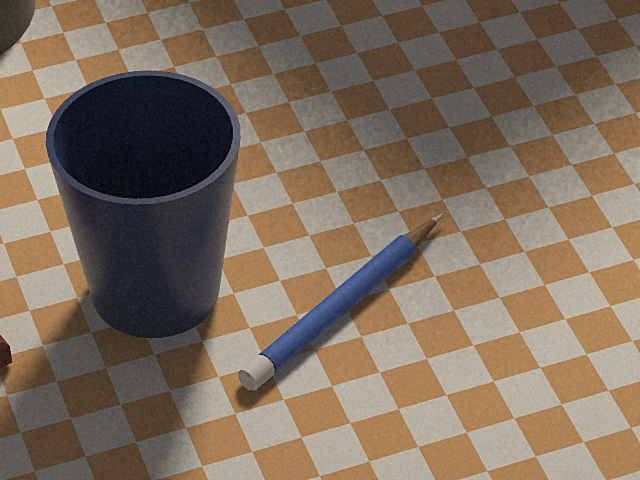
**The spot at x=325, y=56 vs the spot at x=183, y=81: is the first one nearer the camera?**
No

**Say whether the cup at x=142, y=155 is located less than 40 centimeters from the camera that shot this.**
No

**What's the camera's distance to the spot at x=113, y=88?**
91.3 centimeters

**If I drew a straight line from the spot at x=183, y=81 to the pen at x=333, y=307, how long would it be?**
11.2 centimeters

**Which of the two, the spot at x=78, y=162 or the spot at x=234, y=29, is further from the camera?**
The spot at x=234, y=29

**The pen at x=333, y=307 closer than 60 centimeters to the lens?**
No

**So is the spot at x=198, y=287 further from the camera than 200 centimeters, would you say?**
No

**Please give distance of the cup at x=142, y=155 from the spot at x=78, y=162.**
3.2 centimeters

